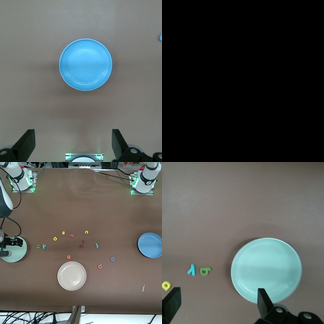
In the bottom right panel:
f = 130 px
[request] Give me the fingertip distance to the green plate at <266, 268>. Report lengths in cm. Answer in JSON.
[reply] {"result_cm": 25.6}
